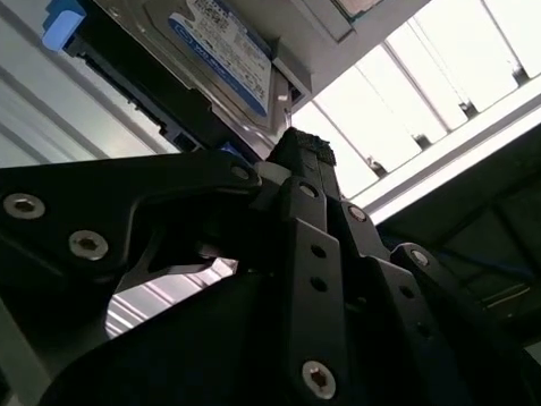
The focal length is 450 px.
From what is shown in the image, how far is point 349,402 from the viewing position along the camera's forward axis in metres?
0.065

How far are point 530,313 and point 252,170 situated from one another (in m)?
1.726

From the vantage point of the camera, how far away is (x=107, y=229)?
3.13 inches

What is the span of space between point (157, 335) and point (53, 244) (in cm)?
2.2

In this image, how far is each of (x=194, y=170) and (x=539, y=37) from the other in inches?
11.59

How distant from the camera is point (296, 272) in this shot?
8.5 cm

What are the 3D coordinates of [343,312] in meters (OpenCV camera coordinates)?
(0.013, 0.019, 0.081)

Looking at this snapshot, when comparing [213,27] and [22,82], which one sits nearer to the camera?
[213,27]

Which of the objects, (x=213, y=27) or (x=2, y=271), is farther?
(x=213, y=27)

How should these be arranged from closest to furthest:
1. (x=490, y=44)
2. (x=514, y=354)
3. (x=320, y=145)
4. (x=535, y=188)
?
(x=514, y=354)
(x=320, y=145)
(x=490, y=44)
(x=535, y=188)

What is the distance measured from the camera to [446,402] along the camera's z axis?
0.225 ft

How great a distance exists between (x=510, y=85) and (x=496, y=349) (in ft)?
0.925

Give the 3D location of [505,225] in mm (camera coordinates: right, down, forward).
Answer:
(684, 64, 1305)

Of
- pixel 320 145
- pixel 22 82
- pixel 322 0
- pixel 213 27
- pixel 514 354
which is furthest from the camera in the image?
pixel 22 82

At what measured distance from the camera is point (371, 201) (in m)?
0.376

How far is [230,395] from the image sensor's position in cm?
6.6

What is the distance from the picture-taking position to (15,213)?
0.074 meters

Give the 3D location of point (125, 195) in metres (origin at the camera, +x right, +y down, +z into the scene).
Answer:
(-0.029, -0.002, 0.089)

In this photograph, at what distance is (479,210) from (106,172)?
4.501ft

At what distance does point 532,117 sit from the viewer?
326mm

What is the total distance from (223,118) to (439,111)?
0.712ft

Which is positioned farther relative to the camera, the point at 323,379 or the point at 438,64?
the point at 438,64

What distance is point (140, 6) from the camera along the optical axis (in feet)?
0.553
